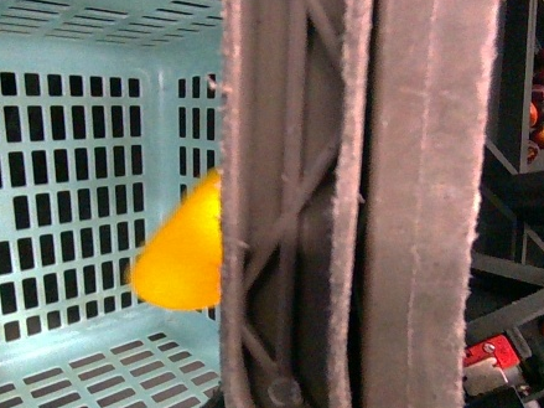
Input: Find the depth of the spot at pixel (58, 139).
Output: Depth: 31.4 cm.
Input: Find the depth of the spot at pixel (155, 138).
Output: Depth: 35.2 cm.
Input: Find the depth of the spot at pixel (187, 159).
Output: Depth: 33.9 cm.
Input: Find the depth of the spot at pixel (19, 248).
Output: Depth: 30.9 cm.
